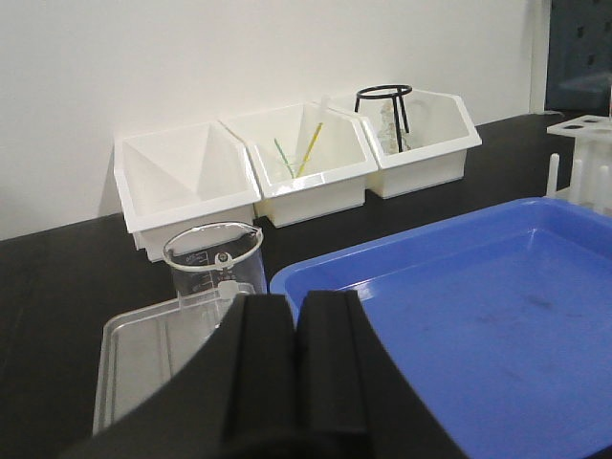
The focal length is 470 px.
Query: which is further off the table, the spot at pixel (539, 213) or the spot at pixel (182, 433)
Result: the spot at pixel (182, 433)
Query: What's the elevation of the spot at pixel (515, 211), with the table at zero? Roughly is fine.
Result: around 29 mm
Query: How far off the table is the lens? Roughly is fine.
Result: around 259 mm
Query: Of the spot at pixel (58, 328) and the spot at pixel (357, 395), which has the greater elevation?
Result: the spot at pixel (357, 395)
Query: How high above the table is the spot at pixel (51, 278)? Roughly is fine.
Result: around 0 mm
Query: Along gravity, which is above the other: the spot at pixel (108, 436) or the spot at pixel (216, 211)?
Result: the spot at pixel (108, 436)
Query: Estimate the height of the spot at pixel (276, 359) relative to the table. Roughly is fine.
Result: around 192 mm
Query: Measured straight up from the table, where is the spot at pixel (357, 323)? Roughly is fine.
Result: around 189 mm
